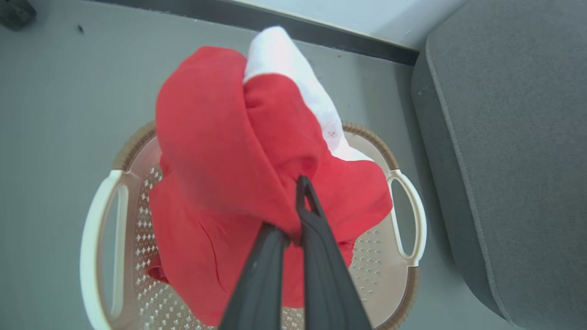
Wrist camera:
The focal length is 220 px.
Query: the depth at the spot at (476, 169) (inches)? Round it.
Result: Roughly 14 inches.
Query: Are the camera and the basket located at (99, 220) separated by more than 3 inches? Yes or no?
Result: Yes
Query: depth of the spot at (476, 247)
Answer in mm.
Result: It's 370 millimetres away.
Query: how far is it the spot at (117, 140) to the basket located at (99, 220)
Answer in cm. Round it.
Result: That's roughly 22 centimetres.
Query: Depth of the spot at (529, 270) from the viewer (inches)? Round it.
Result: Roughly 12 inches from the viewpoint.
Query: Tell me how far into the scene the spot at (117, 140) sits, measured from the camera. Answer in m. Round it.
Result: Its depth is about 0.31 metres.
